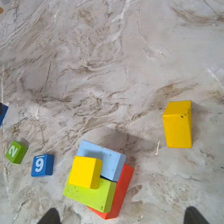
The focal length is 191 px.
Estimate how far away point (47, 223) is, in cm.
8.1
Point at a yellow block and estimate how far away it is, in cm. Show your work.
Location: (177, 123)
Edge pixels: (163, 124), (192, 124)
Span in the image = 192 - 163 = 29 px
Physical span ≈ 3.2 cm
Distance = focal length × physical span / span in the image = 191 × 3.2 / 29 = 21.1 cm
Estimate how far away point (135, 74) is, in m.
0.301
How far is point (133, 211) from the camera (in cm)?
22.8
